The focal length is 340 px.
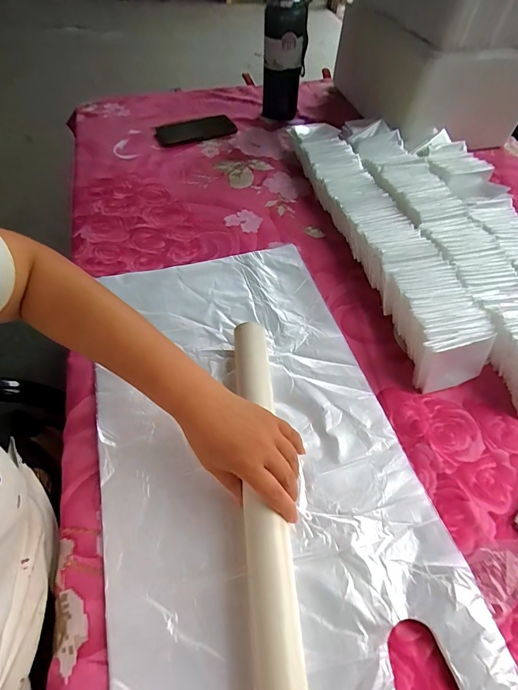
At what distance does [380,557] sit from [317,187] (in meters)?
0.55

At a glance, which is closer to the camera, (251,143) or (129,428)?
(129,428)

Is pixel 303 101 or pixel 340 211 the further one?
pixel 303 101

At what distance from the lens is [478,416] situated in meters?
0.40

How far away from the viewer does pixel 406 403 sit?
402 millimetres

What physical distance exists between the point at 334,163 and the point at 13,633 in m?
0.70

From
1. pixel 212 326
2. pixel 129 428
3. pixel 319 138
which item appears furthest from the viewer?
pixel 319 138

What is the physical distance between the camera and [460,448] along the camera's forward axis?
0.38 meters

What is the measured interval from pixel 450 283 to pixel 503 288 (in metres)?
0.07

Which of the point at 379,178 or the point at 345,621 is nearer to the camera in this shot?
the point at 345,621

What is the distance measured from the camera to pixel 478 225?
514 millimetres

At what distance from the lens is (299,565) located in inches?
12.24

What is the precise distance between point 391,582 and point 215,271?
42.3cm

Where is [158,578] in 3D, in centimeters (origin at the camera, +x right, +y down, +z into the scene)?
(-8.9, 20.5, 30.3)

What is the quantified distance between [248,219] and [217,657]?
0.56 meters

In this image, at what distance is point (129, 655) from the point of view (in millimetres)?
275

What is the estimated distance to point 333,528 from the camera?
32.8 centimetres

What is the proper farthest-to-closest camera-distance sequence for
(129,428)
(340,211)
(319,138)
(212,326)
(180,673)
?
(319,138) > (340,211) > (212,326) > (129,428) > (180,673)

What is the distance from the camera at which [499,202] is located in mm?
542

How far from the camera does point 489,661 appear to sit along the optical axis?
27.2 cm

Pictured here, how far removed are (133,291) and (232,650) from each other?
1.342 feet

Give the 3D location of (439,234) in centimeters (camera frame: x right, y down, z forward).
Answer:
(26.2, -16.0, 50.1)

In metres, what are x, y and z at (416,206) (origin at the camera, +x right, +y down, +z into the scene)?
(0.239, -0.211, 0.523)
